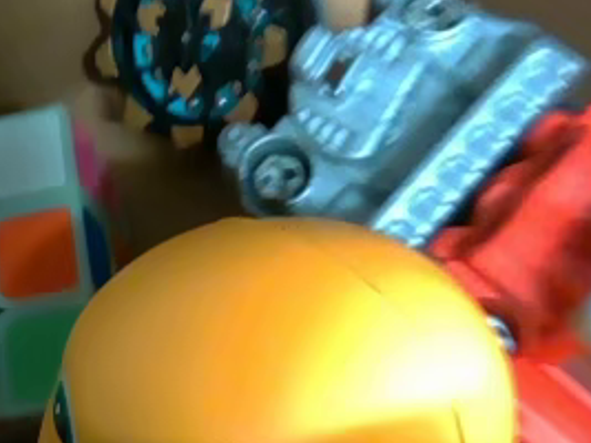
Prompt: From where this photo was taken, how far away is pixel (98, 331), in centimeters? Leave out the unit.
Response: 8.5

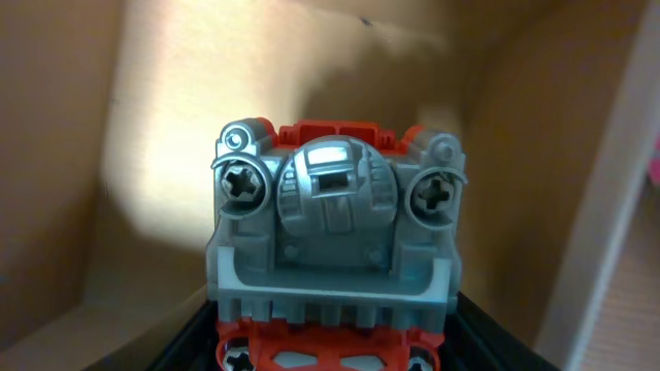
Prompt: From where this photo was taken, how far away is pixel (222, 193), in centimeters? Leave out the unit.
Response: 7.1

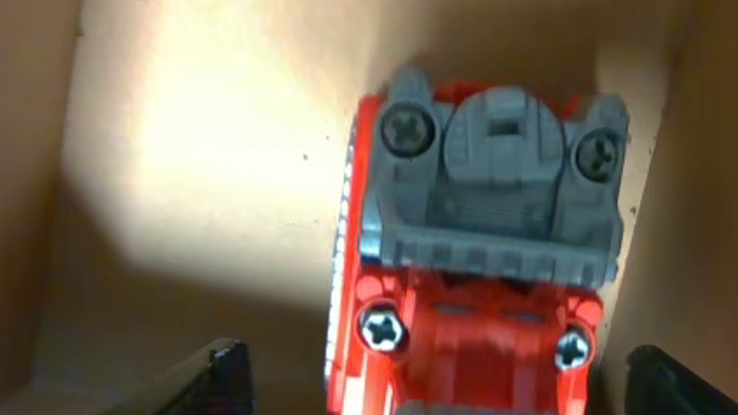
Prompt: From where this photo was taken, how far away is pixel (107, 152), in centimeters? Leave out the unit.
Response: 18.5

